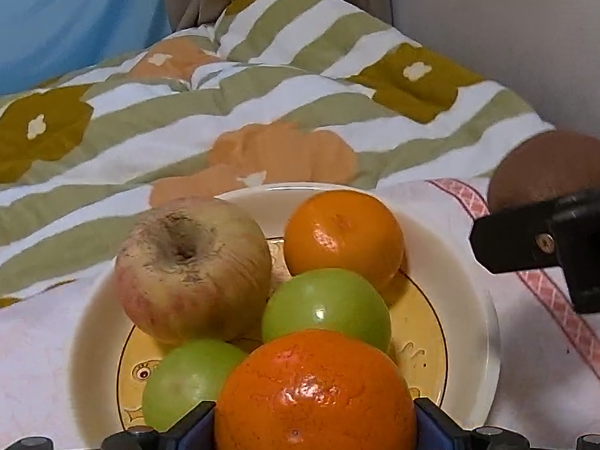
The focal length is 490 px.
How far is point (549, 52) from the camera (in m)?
0.808
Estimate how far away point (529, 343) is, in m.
0.233
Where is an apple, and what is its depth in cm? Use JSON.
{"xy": [192, 268], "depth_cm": 19.8}
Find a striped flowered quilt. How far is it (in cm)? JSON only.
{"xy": [10, 198], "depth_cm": 66.0}
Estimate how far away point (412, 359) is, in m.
0.226
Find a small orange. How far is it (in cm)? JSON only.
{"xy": [315, 416], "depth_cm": 12.5}
